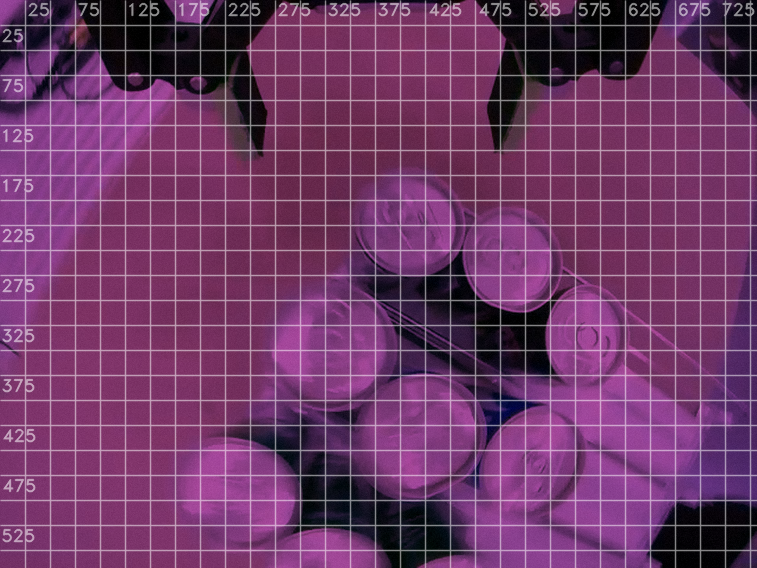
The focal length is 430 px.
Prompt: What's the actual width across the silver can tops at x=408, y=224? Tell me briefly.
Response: Best guess: 5.3 cm.

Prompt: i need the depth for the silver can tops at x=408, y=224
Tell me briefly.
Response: Maybe 19.9 cm.

